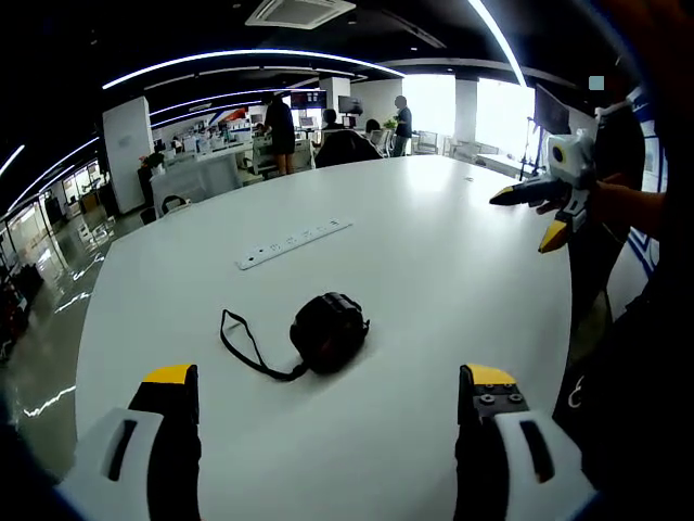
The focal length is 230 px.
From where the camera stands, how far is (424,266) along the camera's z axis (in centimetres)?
43.0

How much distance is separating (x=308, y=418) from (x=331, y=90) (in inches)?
272.58

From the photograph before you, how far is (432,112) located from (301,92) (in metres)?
3.43

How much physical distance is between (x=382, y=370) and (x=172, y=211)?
953mm

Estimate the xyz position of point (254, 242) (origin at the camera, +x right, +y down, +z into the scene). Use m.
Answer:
(-0.199, -0.046, 0.515)

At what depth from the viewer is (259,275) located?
41.7 cm

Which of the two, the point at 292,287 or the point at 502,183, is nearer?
the point at 292,287

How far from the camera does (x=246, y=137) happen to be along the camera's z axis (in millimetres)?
4180

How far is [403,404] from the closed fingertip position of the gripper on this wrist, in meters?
0.16

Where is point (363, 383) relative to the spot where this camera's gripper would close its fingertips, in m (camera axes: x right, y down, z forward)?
(0.027, 0.087, 0.129)

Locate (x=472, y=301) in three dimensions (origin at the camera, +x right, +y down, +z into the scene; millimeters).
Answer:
(233, 68, 344)

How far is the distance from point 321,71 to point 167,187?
5.87 meters

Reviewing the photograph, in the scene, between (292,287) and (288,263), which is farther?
(288,263)

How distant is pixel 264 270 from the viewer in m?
0.43

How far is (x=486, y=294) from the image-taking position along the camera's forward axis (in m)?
0.35

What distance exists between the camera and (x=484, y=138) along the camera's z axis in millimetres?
3820

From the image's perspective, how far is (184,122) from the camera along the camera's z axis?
4.36m

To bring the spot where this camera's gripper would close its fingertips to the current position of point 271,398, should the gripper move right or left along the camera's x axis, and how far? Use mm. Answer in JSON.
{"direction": "left", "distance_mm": 82}

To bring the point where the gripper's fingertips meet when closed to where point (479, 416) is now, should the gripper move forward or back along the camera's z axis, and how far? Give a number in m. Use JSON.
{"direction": "back", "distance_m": 0.059}

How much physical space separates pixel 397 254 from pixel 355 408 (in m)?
0.32

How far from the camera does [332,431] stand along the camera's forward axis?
7.72 inches

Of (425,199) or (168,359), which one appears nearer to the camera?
(168,359)

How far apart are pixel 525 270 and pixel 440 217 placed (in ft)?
0.97

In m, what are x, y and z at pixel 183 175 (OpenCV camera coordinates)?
(-0.695, -0.389, 0.804)

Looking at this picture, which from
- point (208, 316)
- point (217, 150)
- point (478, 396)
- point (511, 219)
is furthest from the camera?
point (217, 150)

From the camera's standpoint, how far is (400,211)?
65.2 centimetres

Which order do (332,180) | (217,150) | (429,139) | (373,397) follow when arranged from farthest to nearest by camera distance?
(429,139) > (217,150) > (332,180) > (373,397)
